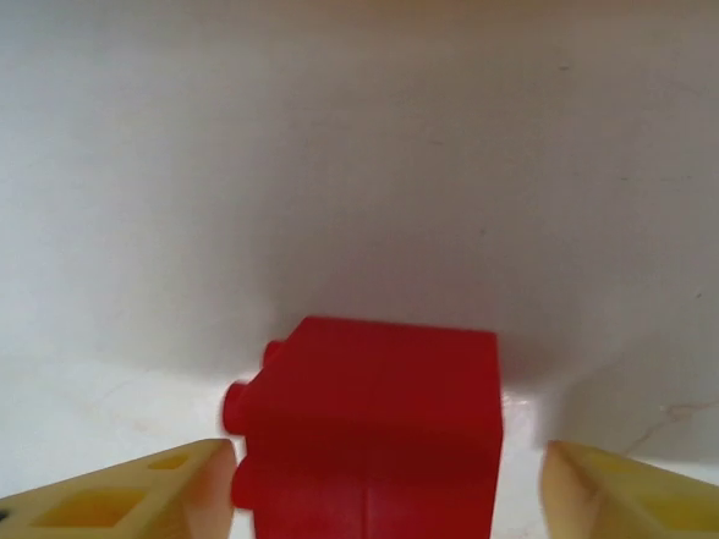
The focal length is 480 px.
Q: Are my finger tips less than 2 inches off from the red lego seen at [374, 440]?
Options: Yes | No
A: Yes
